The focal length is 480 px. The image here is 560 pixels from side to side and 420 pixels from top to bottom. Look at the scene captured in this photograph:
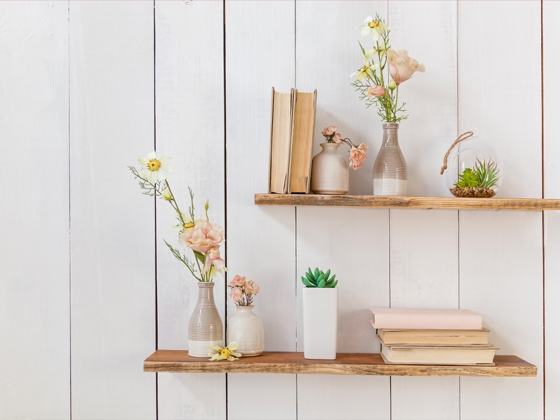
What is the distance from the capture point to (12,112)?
48.3 inches

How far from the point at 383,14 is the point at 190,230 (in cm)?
71

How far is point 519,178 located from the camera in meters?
1.20

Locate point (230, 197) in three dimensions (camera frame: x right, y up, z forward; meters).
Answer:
(-0.12, 0.03, 1.21)

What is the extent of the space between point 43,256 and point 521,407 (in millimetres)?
1239

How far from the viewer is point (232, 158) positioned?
3.98 feet

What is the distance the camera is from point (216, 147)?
1.21 meters

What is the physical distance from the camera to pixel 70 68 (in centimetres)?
123

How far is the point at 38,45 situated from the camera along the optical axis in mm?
1228

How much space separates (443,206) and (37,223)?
0.99 meters

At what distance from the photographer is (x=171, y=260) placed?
121 centimetres

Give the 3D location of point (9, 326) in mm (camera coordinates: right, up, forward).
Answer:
(-674, -290, 1208)

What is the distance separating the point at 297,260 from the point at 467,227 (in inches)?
17.0

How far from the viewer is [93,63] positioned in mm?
1224

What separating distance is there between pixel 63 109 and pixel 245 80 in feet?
1.53

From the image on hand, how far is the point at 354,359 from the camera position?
1127 mm

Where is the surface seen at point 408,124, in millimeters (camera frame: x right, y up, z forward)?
(320, 215, 1208)

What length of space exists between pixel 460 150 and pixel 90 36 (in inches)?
37.7
